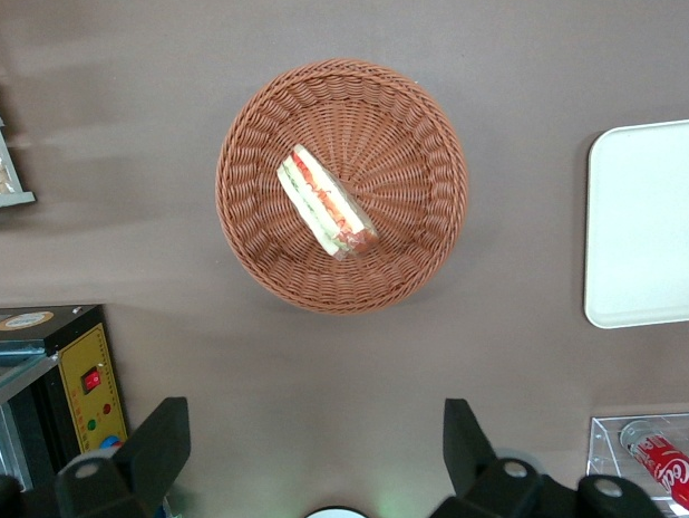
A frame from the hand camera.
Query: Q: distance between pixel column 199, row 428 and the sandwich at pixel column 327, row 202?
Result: 421 mm
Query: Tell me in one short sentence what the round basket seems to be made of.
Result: It seems to be made of woven wicker.
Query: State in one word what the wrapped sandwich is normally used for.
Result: Eating
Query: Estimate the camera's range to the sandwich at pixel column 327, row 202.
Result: Roughly 462 mm.
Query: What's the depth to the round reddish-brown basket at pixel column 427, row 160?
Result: The depth is 528 mm.
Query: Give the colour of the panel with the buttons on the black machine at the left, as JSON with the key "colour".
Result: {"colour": "yellow"}
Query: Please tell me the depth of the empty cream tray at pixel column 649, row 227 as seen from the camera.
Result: It's about 555 mm away.
